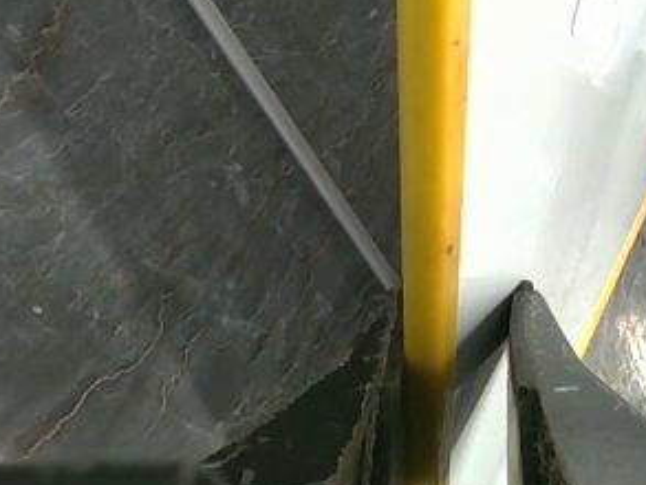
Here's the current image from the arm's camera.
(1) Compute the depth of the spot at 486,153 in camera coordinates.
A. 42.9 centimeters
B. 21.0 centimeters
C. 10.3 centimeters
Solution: C
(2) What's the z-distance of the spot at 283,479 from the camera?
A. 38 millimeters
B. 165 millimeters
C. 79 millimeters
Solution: C
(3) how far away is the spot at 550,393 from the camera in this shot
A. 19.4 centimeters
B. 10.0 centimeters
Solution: B
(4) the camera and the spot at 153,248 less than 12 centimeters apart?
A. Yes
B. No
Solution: B
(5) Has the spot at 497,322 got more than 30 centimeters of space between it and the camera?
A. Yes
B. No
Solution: B
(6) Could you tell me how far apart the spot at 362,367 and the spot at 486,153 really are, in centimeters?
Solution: 3.2 centimeters.
